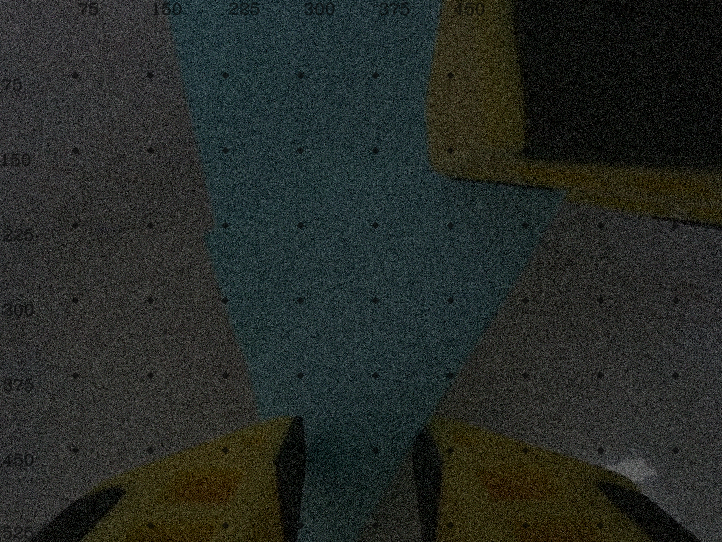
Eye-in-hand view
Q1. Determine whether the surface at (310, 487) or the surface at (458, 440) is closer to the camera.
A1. the surface at (458, 440)

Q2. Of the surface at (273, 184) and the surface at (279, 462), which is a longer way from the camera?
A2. the surface at (273, 184)

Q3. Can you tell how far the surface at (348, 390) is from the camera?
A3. around 100 millimeters

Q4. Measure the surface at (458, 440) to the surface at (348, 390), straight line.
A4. around 29 millimeters

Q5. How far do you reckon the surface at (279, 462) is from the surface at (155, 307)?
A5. around 67 millimeters

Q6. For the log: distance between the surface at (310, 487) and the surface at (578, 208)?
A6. around 97 millimeters

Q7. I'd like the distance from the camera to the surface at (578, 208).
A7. around 114 millimeters

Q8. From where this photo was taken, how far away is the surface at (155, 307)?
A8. around 118 millimeters

